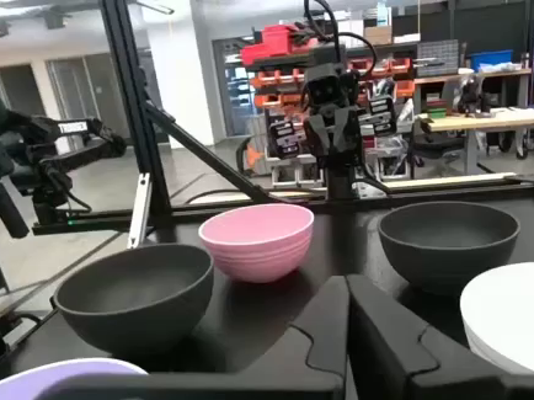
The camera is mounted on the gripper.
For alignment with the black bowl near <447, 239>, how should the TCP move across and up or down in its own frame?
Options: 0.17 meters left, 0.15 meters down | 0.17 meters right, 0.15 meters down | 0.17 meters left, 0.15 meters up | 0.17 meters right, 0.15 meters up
0.17 meters right, 0.15 meters down
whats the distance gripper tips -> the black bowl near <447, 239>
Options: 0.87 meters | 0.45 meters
0.45 meters
